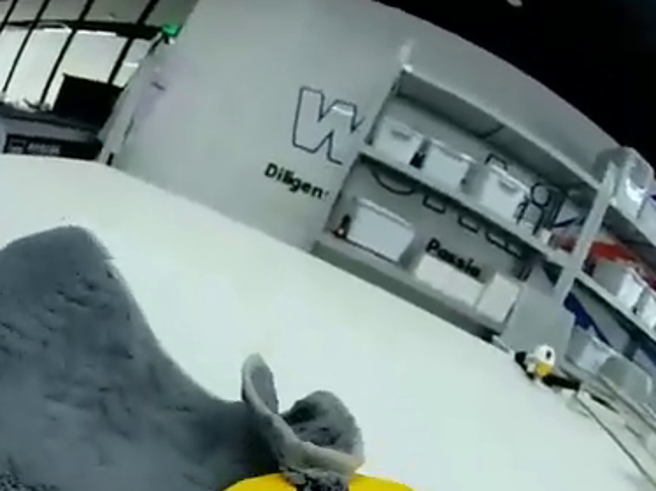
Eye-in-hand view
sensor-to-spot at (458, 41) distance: 2.5 m.
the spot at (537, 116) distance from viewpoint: 2.5 m.
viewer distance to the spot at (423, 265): 2.2 m.
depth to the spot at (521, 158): 2.4 m.
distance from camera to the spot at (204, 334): 0.3 m.
